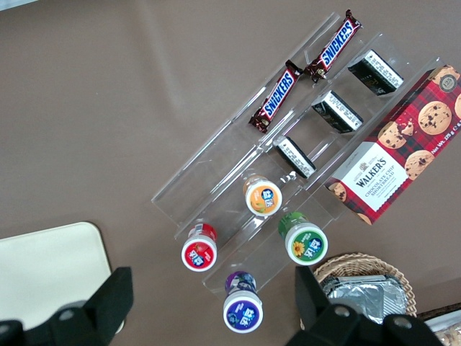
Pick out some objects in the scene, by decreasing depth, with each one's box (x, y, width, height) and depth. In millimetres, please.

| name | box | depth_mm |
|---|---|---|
| clear plastic organizer tray | [153, 13, 289, 284] | 583 |
| round wicker basket | [314, 253, 102, 64] | 576 |
| chocolate candy bar | [249, 61, 54, 72] | 517 |
| chocolate candy bar | [305, 9, 57, 74] | 512 |
| chocolate candy bar | [274, 136, 42, 43] | 436 |
| chocolate candy bar | [348, 50, 55, 46] | 432 |
| chocolate candy bar | [312, 91, 51, 42] | 422 |
| white bottle red cap | [182, 223, 36, 49] | 419 |
| white bottle purple cap | [223, 271, 40, 63] | 416 |
| white bottle green cap | [285, 222, 43, 43] | 387 |

